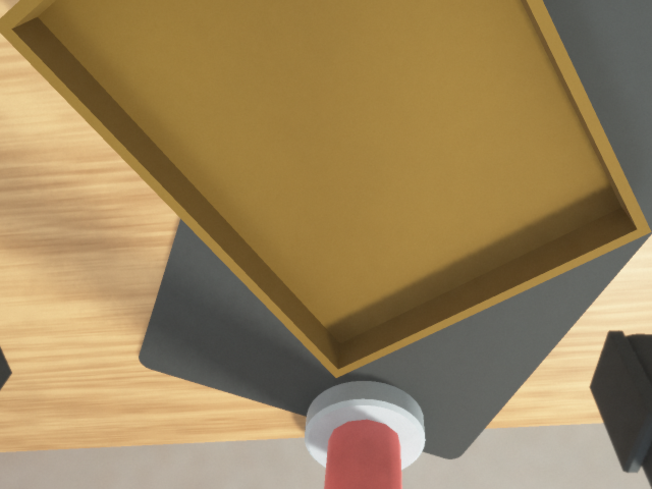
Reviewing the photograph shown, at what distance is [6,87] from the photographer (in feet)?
1.045

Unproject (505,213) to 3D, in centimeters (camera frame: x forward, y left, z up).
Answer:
(33.1, -10.4, 1.8)

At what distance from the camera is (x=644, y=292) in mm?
362

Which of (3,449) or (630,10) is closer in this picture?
(630,10)

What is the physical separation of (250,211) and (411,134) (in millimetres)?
104

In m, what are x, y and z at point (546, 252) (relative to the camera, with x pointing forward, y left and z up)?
(0.335, -0.130, -0.004)

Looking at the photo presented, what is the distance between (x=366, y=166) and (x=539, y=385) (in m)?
0.218

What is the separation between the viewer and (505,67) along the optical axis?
28.5cm

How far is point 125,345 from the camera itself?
1.379 feet

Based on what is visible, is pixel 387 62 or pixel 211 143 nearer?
pixel 387 62

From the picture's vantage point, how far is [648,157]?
308 millimetres

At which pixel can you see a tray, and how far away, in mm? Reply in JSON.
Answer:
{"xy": [349, 149], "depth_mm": 316}

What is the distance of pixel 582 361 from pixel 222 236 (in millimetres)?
262

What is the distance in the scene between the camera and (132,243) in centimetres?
37.0

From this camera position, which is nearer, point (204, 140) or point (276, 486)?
point (204, 140)

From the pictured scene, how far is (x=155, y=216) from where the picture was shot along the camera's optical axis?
357mm

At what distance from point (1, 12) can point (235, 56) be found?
0.117 meters

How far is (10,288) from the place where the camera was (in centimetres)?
39.8
